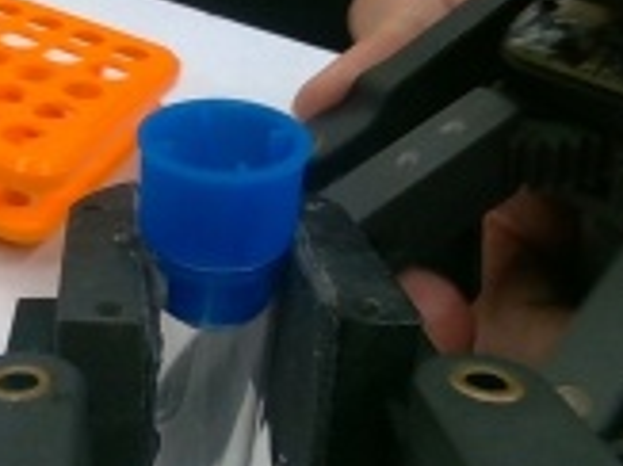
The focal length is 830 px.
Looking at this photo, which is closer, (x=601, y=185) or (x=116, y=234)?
(x=116, y=234)

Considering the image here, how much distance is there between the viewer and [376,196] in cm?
14.1

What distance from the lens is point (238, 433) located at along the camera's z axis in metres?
0.101

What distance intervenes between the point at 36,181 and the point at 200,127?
19.5cm

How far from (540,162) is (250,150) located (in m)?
0.062

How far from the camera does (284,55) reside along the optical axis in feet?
1.679

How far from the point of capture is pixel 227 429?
10.1cm

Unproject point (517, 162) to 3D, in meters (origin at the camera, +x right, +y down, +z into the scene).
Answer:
(0.034, -0.012, 0.155)

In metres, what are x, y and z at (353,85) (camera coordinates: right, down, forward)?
(0.007, -0.027, 0.159)

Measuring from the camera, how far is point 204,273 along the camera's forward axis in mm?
93

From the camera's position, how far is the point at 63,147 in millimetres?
293

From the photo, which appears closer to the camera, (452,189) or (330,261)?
(330,261)

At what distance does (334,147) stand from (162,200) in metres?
0.064

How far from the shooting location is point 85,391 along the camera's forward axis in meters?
0.072

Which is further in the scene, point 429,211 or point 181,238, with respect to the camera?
point 429,211

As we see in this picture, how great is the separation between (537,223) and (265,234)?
106 mm

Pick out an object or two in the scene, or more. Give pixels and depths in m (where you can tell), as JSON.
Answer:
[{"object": "clear tube", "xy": [204, 433]}, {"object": "blue cap", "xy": [223, 204], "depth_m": 0.090}]

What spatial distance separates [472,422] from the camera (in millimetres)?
73
